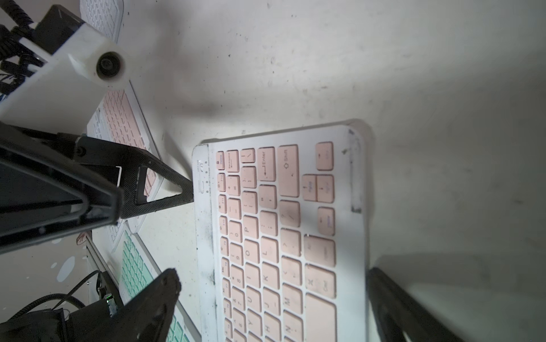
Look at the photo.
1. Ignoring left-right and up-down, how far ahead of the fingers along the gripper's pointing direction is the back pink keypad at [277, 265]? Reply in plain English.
1.1 inches.
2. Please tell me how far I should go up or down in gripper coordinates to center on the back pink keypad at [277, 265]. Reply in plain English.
Shift 1.0 inches down.
